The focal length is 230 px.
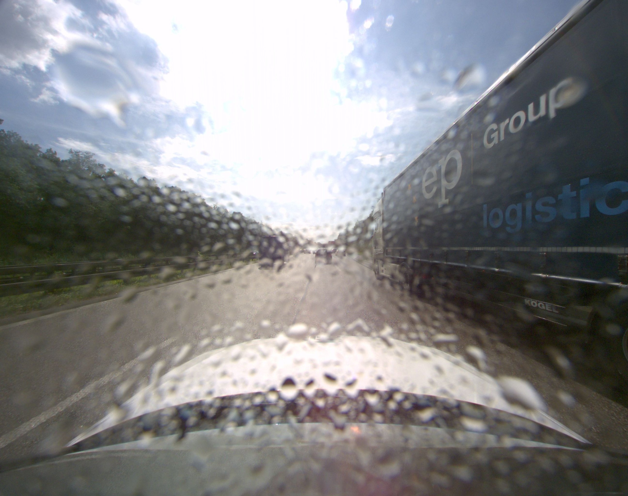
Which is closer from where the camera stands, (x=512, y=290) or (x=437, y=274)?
(x=512, y=290)

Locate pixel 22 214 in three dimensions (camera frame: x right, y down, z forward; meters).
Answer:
(-37.22, -3.93, 29.61)

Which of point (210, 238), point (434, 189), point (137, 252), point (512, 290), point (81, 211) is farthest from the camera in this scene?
point (210, 238)

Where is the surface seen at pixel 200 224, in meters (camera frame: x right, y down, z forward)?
(-33.42, -6.16, 66.89)

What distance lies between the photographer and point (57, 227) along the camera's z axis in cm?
3076

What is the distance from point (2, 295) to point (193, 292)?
4.21m

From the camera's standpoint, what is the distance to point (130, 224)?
4669 cm

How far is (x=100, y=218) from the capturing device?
37.2m

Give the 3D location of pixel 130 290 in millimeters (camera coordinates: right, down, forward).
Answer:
(-7234, 1659, 9046)

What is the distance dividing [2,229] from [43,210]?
4.09 meters

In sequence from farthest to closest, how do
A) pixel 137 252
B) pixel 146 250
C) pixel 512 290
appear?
pixel 146 250
pixel 137 252
pixel 512 290

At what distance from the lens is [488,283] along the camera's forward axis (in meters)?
4.32

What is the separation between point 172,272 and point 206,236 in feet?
196

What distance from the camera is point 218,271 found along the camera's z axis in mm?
16463

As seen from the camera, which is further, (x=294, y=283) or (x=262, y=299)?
(x=294, y=283)

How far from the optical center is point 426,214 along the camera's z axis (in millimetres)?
5820

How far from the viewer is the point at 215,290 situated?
8.83 meters

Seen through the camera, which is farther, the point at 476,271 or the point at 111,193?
the point at 111,193

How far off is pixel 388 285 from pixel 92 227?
159 ft

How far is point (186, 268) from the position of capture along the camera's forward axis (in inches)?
533

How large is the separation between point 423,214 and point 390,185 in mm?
3038

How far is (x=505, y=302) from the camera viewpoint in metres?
4.03

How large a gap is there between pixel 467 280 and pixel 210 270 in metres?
15.3
